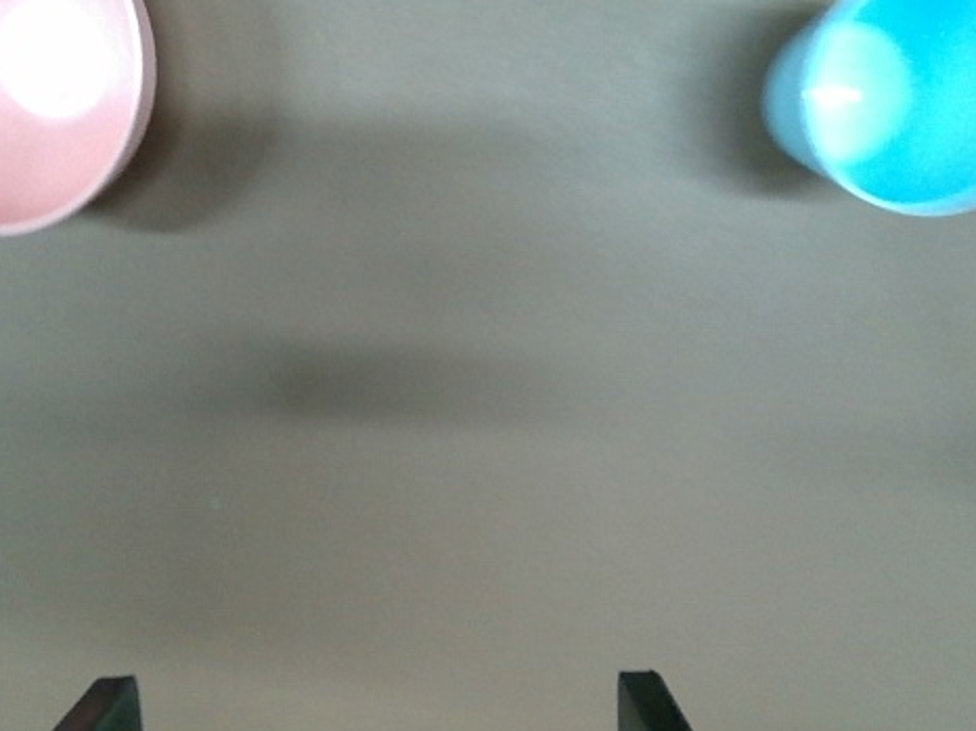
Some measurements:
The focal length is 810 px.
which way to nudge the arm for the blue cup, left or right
right

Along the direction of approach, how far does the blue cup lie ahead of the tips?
14.8 cm

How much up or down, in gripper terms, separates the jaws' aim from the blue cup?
up by 15.4 cm

